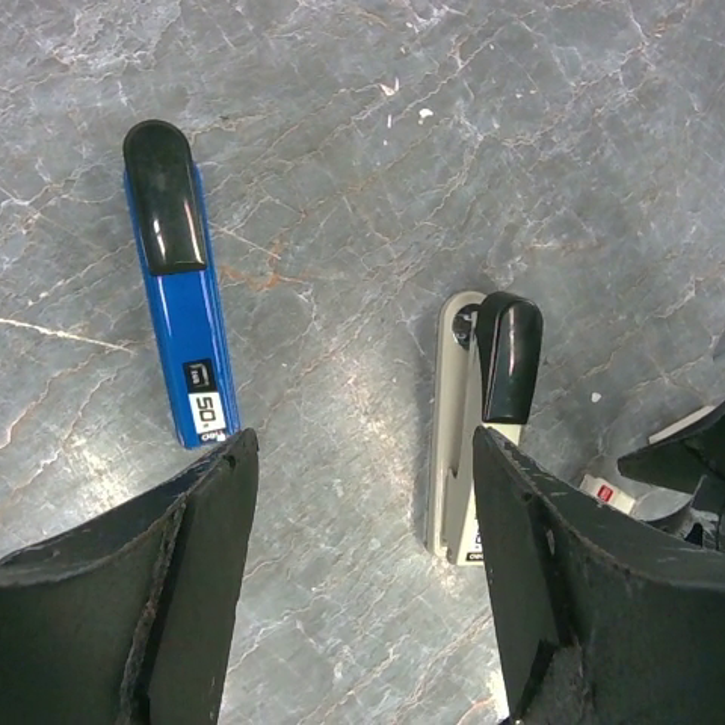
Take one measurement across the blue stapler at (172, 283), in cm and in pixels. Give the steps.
Actual size ≈ 3.0 cm
Edge pixels: (146, 288), (216, 276)
Apparent size = sqrt((216 - 146)^2 + (288 - 276)^2) = 71 px
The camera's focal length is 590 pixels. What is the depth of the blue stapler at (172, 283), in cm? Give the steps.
Depth = focal length * actual size / apparent size = 590 * 3.0 / 71 = 24.9 cm
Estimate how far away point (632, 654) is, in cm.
6.0
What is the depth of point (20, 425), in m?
0.283
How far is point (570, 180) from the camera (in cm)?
37.3
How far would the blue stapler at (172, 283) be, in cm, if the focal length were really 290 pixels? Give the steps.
Depth = focal length * actual size / apparent size = 290 * 3.0 / 71 = 12.3 cm
